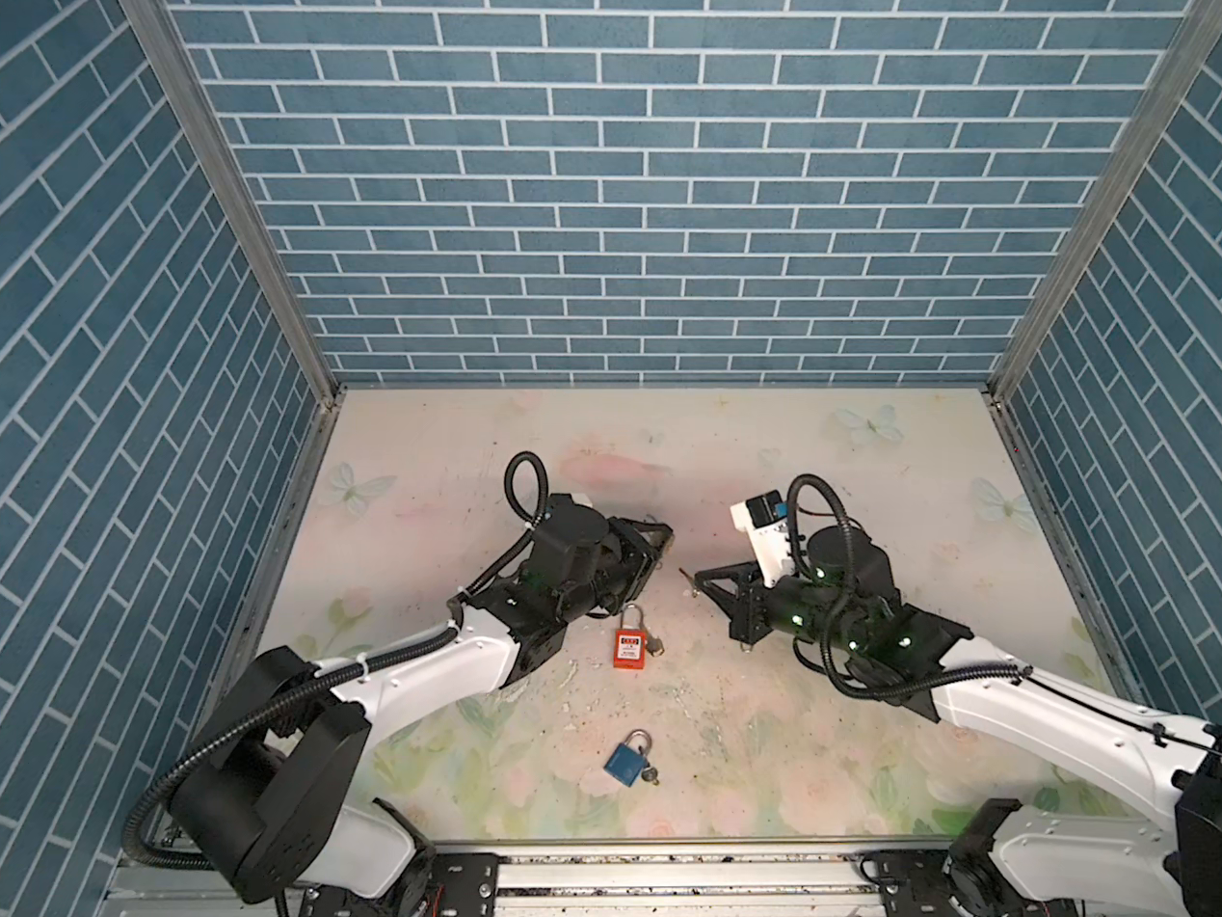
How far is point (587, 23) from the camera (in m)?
0.825
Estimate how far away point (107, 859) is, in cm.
75.3
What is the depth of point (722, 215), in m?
1.016
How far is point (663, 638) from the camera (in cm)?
94.1
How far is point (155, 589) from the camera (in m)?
0.831
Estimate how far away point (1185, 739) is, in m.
0.459
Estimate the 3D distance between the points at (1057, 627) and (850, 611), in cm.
51.4
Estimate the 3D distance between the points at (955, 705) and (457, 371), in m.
0.956
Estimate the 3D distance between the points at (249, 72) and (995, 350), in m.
1.187
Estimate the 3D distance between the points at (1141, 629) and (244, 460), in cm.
126.0
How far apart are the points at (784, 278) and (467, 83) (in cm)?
52.6
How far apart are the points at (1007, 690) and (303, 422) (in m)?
1.114
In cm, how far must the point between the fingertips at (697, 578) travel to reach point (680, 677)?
18.2
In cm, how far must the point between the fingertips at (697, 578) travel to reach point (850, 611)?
21.1
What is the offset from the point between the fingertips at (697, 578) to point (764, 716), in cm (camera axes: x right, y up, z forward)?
9.0, -18.6, 7.9
